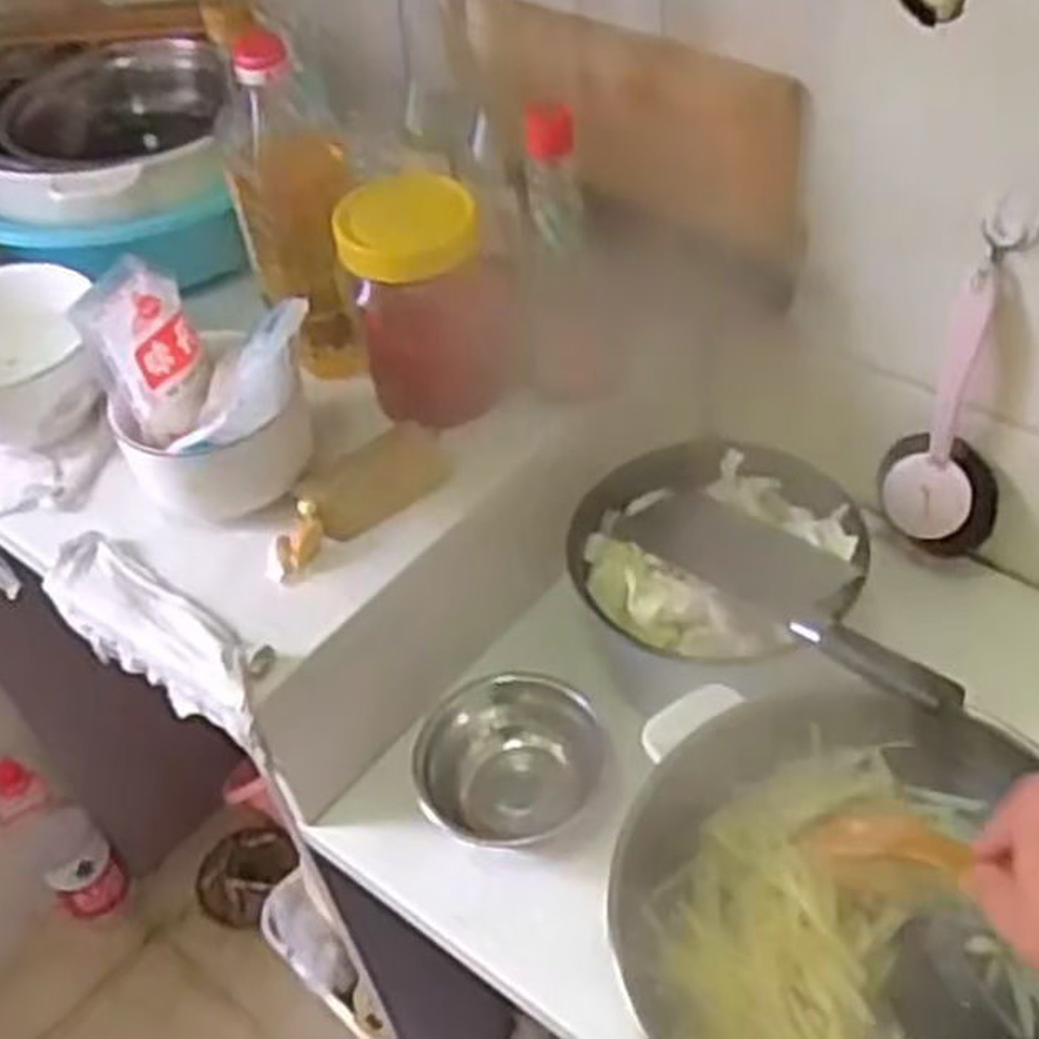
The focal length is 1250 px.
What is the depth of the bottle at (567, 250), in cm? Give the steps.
Opposite edges: (564, 104), (577, 397)
Actual span parallel to the image plane ≈ 20.7 cm
Span in the image = √((577 − 564)² + (397 − 104)²) = 293 px
Distance = focal length × actual span / span in the image = 1250 × 20.7 / 293 = 88.3 cm
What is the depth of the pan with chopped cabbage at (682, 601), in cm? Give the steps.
Opposite edges: (566, 551), (870, 549)
Actual span parallel to the image plane ≈ 22.3 cm
Span in the image = √((870 − 566)² + (551 − 549)²) = 304 px
Distance = focal length × actual span / span in the image = 1250 × 22.3 / 304 = 91.7 cm
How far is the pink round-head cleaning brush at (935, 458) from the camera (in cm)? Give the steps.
Opposite edges: (979, 267), (972, 552)
Actual span parallel to the image plane ≈ 20.3 cm
Span in the image = √((979 − 972)² + (552 − 267)²) = 285 px
Distance = focal length × actual span / span in the image = 1250 × 20.3 / 285 = 89.0 cm
